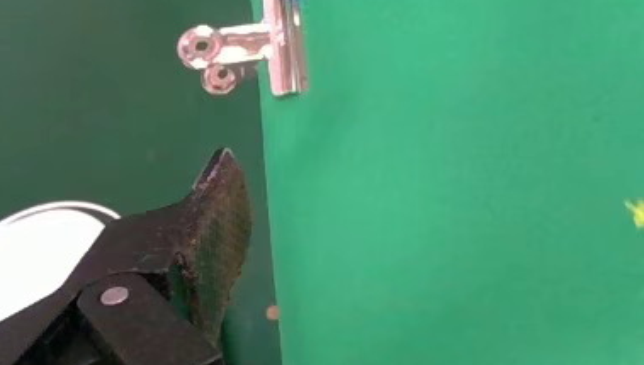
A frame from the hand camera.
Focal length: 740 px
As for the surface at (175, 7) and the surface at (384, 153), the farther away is the surface at (175, 7).
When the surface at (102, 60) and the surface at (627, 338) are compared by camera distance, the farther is the surface at (102, 60).
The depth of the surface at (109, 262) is 4.6 in.
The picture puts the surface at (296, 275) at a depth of 14.6 in.
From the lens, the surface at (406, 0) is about 16.4 in away.
